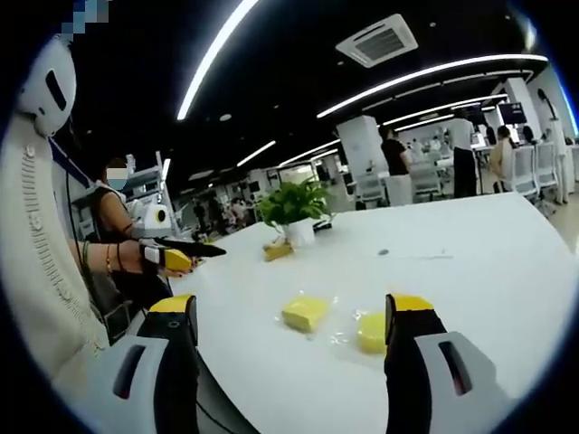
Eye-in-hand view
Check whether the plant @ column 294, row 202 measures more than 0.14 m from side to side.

Yes.

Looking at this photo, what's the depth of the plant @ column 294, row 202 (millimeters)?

Roughly 877 mm.

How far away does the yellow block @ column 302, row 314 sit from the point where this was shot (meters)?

Around 0.367 m.

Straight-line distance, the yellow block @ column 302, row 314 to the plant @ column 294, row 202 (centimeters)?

Roughly 57.5 cm in a straight line.

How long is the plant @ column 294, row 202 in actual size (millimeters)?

Around 354 mm, longest side.

